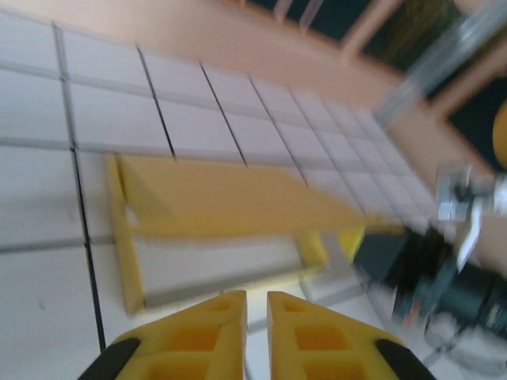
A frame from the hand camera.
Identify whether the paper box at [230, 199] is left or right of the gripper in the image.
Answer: Left
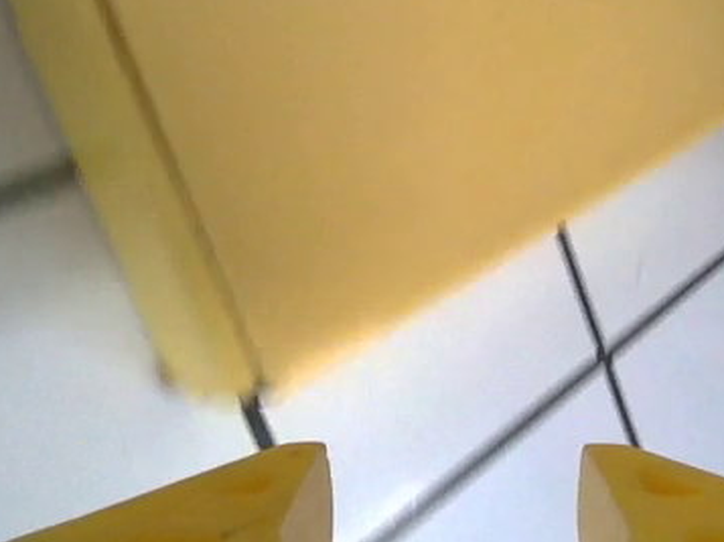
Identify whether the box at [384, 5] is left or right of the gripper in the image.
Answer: Left
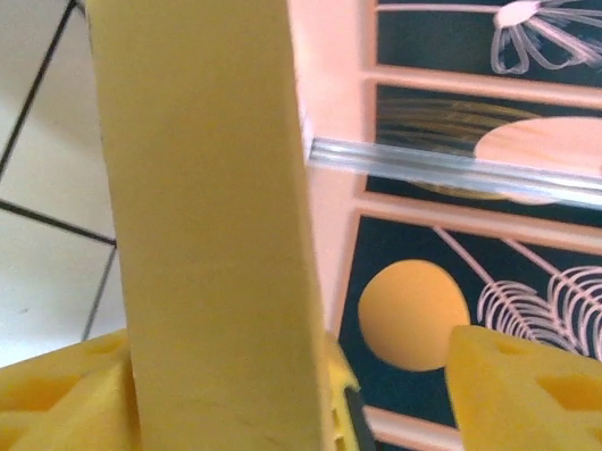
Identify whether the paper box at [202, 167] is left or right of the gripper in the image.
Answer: Left
